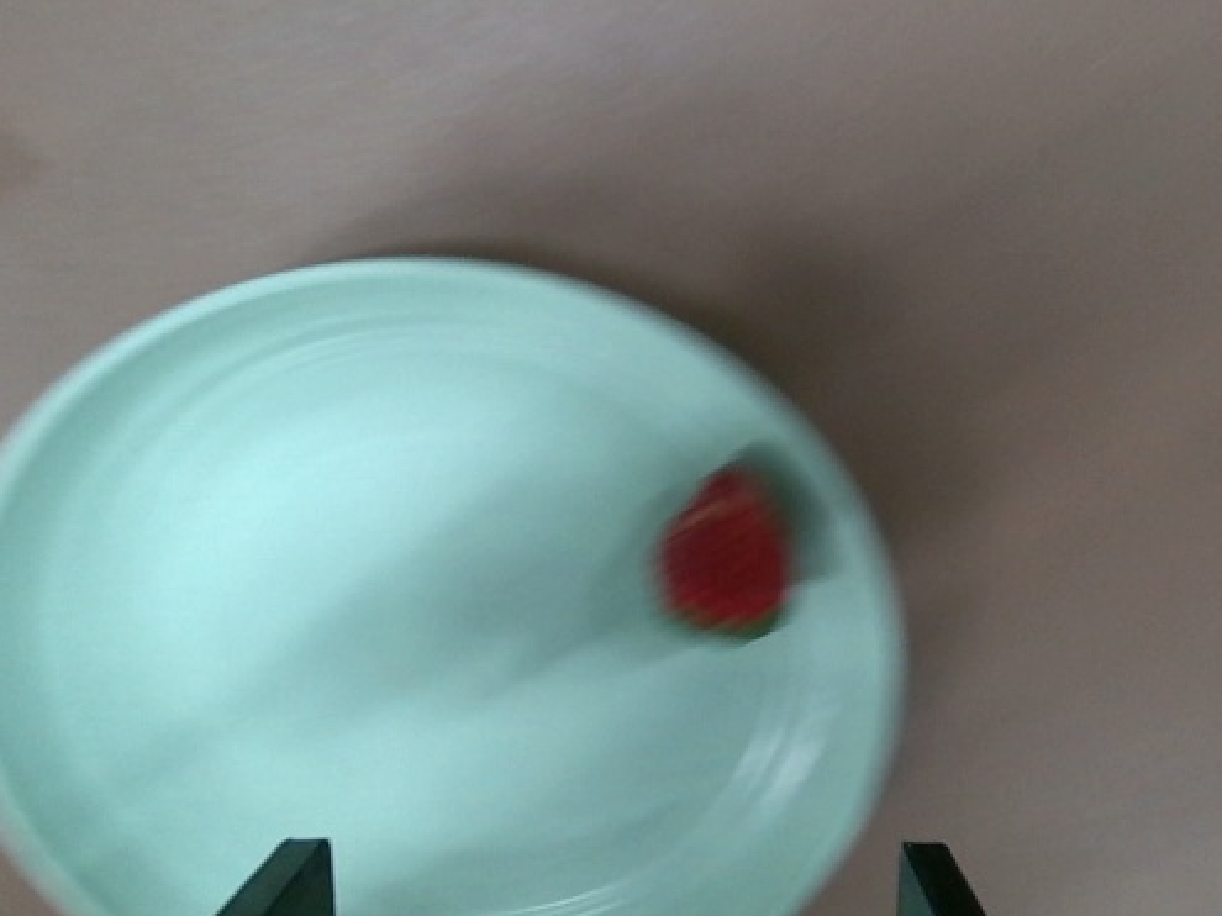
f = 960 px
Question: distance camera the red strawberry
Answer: 0.199 m.

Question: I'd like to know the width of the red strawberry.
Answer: 0.027 m.

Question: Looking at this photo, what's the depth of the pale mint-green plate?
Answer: 0.214 m.

